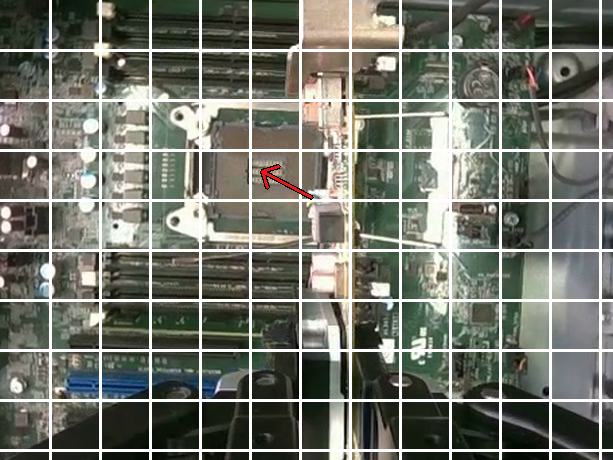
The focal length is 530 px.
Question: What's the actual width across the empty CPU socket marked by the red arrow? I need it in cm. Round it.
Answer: 6 cm

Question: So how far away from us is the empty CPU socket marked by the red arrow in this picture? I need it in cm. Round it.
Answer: 28 cm

